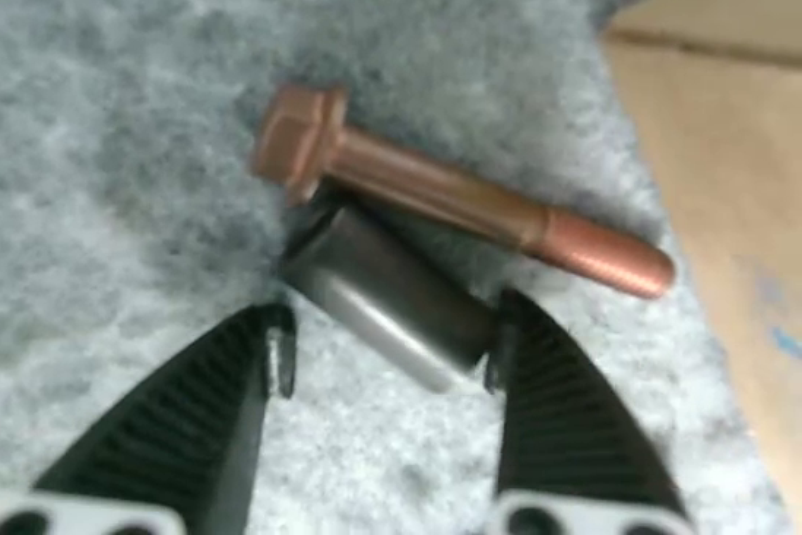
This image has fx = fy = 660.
The longest measurement of the dark sleeve is around 3 cm.
Relative to the camera, the dark sleeve sits at a depth of 10 cm.
The range from the camera to the copper bolt is 9 cm.
